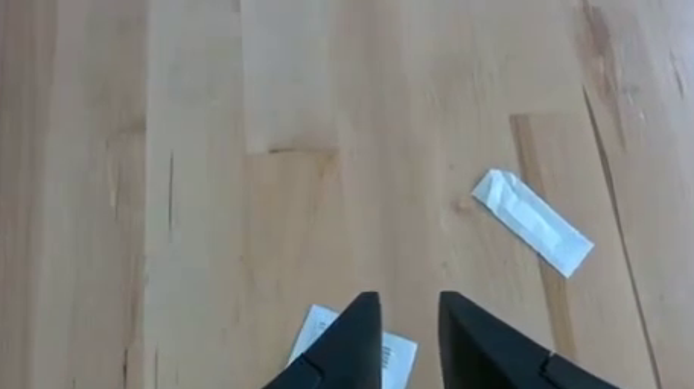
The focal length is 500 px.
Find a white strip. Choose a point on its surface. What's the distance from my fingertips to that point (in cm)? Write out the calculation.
Where the fingertips would meet: at (423, 320), depth: about 10.9 cm
White strip: at (502, 192), depth: about 23.9 cm
Forward = object depth - fingertip depth = 23.9 - 10.9 = 13.0 cm
Right of the fingertips: about 5.1 cm
Down from the fingertips: about -4.0 cm
Distance = sqrt(forward^2 + right^2 + down^2) = sqrt(13.0^2 + 5.1^2 + (-4.0)^2) = 14.5 cm
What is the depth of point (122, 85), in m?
0.237
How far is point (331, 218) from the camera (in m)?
0.229
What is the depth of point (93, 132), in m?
0.229
